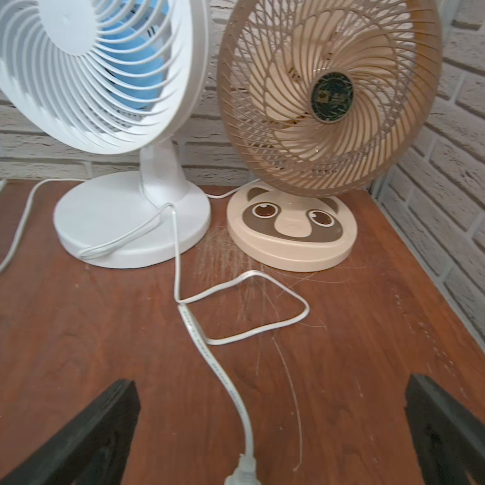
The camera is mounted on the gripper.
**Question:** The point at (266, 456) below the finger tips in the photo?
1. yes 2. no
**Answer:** 1

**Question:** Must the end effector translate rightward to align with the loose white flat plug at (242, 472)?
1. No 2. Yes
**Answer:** 1

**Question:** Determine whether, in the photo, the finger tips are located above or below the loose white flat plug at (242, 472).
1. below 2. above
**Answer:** 2

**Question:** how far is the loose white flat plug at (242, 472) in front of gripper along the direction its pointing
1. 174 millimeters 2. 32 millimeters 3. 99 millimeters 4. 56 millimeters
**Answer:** 4

